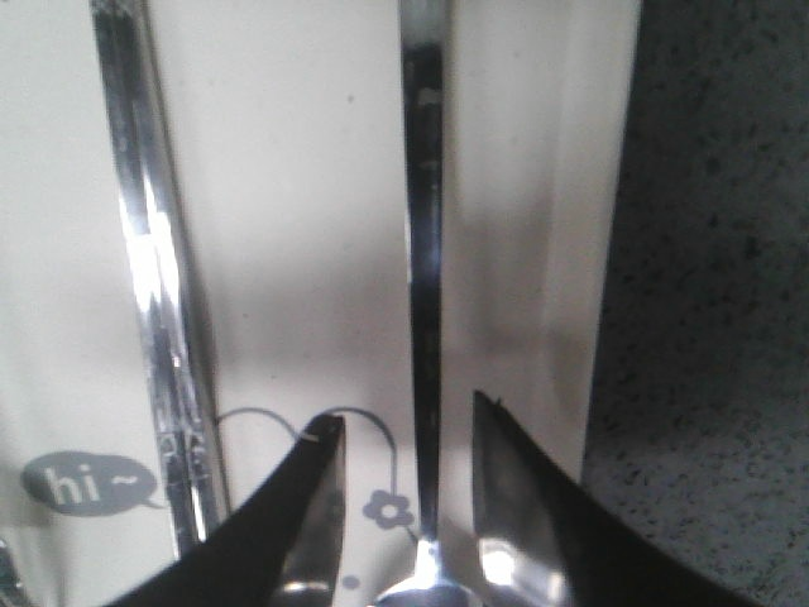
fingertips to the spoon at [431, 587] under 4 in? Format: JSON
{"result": true}

